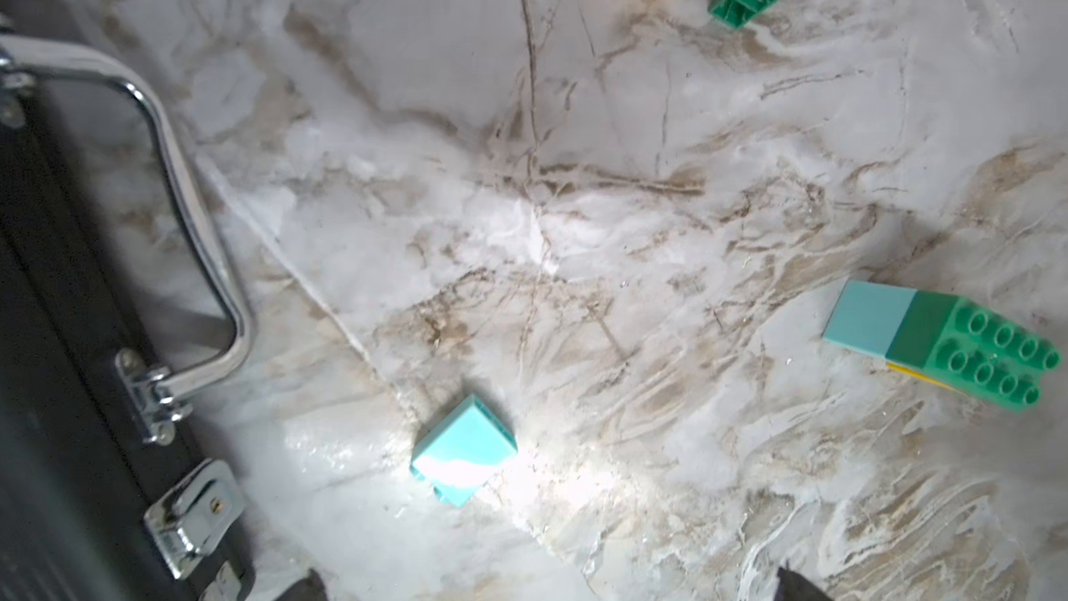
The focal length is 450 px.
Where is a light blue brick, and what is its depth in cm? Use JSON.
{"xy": [464, 447], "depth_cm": 20.4}
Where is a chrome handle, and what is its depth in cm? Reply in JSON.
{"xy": [195, 219], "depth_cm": 17.7}
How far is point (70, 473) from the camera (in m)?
0.14
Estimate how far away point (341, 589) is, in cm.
22.6
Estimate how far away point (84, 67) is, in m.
0.16
